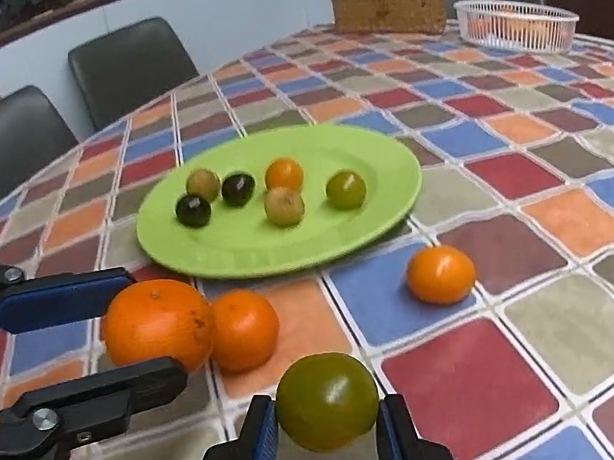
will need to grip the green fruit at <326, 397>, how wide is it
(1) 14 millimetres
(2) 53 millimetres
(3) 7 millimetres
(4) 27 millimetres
4
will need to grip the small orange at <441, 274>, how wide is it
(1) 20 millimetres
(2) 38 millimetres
2
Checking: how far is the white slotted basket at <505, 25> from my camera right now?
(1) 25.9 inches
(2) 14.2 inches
1
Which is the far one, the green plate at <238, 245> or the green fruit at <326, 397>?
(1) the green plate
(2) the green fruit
1
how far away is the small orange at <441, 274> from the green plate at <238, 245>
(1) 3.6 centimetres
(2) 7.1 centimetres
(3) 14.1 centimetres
3
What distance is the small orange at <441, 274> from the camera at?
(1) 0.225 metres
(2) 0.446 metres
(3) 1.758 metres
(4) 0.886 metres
1
